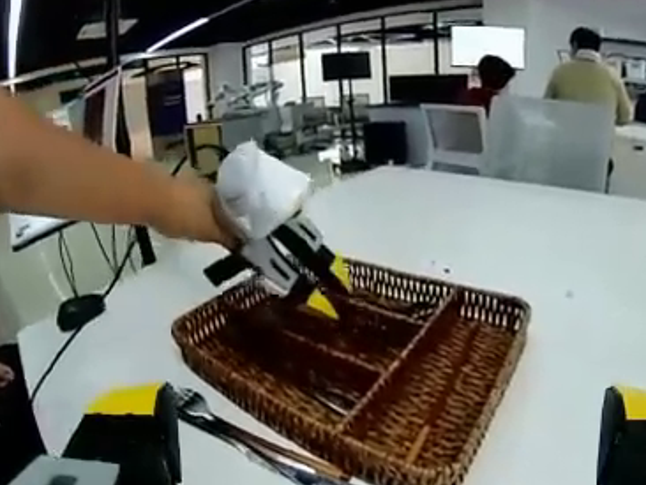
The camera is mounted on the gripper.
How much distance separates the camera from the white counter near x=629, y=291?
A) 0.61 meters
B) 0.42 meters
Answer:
B
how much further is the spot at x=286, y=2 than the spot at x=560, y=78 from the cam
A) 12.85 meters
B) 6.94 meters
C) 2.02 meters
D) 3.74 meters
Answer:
D
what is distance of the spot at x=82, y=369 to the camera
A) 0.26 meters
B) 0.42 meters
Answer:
B
